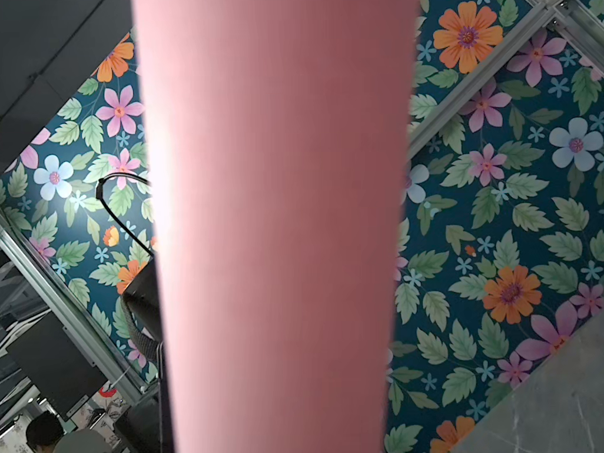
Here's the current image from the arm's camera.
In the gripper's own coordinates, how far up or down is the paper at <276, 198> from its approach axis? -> A correction of 6.0 centimetres up.
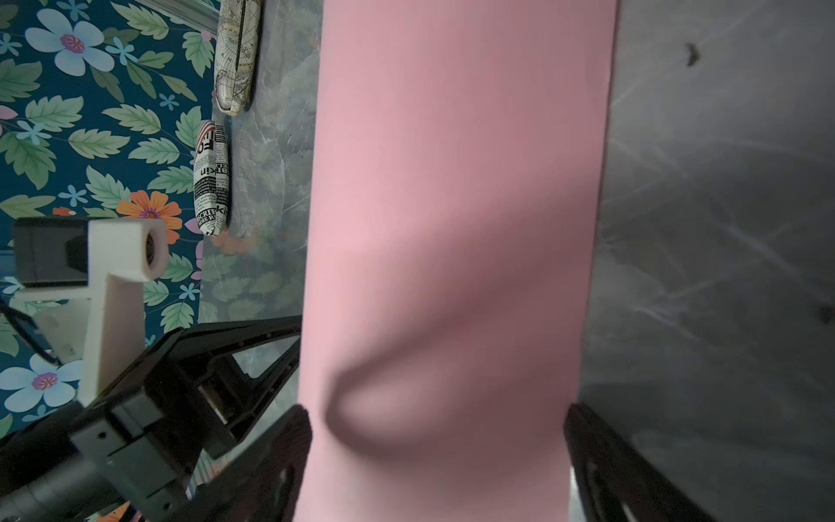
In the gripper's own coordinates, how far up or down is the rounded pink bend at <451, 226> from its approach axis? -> A correction of 5.4 centimetres up.
